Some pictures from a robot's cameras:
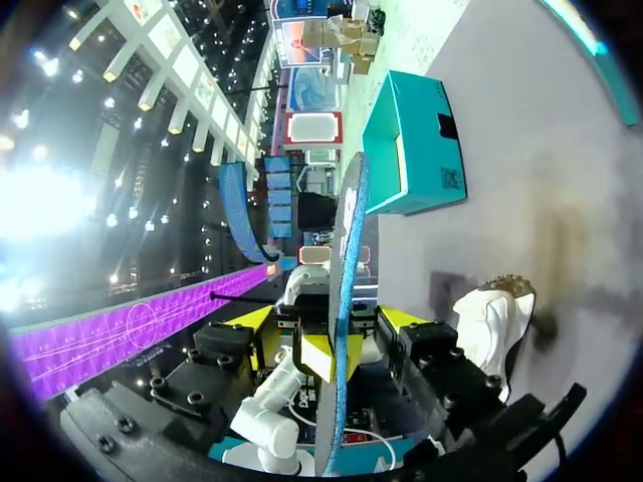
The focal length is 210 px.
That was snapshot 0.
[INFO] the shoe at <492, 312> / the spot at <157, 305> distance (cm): 702.7
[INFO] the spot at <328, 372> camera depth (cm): 11.6
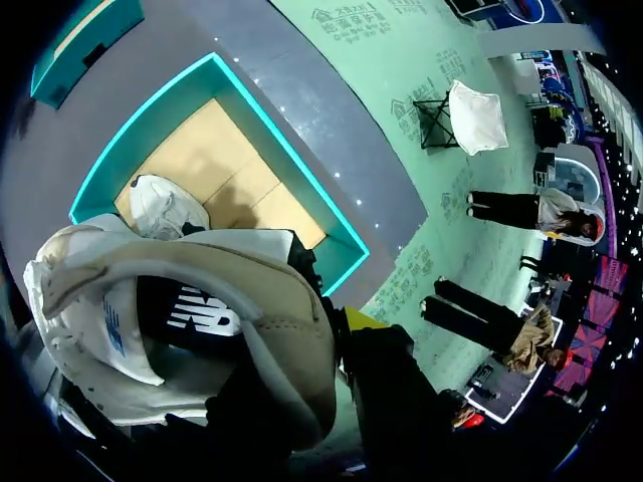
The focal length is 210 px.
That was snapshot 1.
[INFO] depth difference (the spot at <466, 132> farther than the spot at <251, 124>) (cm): 95.4
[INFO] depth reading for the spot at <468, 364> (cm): 368.2
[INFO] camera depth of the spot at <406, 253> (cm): 168.9
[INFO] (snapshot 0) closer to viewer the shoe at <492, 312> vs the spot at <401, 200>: shoe at <492, 312>
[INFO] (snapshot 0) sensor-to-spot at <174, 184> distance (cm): 519.4
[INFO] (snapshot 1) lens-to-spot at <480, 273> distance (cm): 255.5
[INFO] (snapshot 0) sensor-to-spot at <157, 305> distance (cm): 452.5
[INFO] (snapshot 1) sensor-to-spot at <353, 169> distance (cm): 132.6
